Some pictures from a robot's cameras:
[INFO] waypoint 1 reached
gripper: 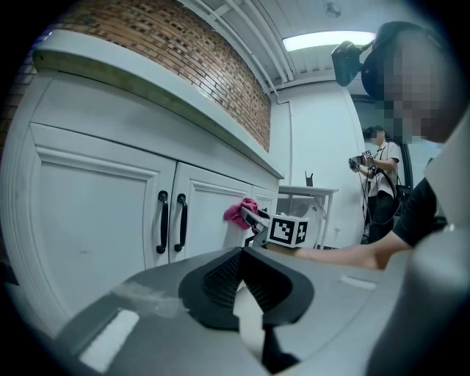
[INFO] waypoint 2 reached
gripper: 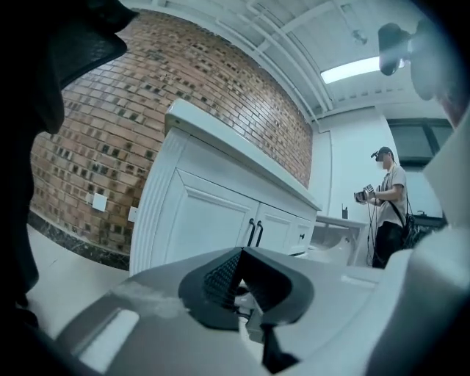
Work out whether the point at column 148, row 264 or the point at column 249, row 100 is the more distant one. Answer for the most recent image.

The point at column 249, row 100, it's more distant.

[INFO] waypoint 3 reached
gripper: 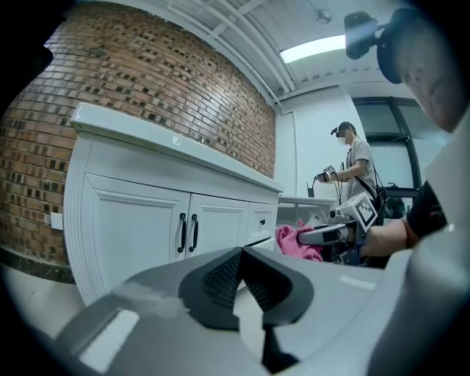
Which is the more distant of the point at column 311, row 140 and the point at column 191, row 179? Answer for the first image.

The point at column 311, row 140 sits farther back.

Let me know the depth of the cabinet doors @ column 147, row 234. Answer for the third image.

Roughly 23.5 centimetres from the viewpoint.

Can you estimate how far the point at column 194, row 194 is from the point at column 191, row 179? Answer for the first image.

Looks like 3.6 centimetres.

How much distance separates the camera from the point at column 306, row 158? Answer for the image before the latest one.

Roughly 160.3 centimetres from the viewpoint.

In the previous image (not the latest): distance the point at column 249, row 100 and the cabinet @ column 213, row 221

About 118.3 centimetres, straight-line.

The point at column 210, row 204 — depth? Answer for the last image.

Around 38.1 centimetres.

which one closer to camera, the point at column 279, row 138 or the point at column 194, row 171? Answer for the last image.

the point at column 194, row 171

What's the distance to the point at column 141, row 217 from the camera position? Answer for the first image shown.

I'd say 15.7 centimetres.

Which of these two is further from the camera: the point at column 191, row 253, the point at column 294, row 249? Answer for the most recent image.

The point at column 191, row 253, by depth.

